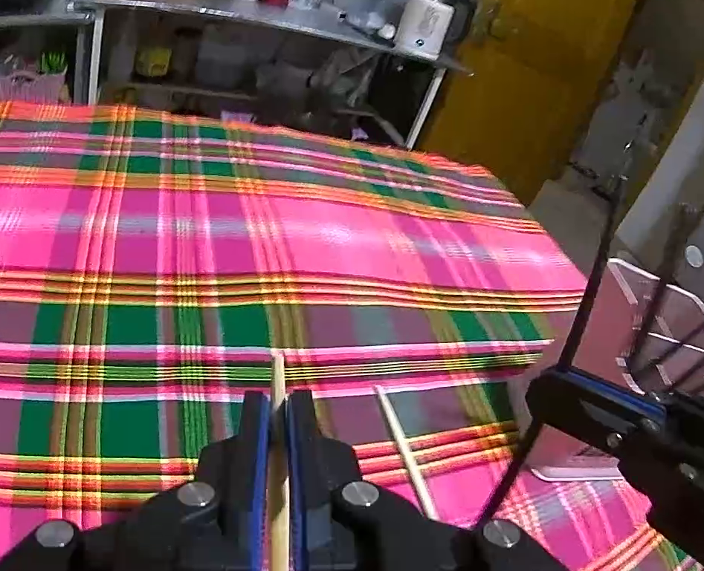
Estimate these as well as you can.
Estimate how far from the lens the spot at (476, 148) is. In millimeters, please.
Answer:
1712 millimeters, roughly.
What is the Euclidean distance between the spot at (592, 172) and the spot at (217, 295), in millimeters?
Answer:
Approximately 3870 millimeters.
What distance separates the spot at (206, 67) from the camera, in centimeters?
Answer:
It's about 131 centimeters away.
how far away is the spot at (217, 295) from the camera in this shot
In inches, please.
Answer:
I'd say 12 inches.
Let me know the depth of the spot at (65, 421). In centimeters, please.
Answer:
I'd estimate 21 centimeters.
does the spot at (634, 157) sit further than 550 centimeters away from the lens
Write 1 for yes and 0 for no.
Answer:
0
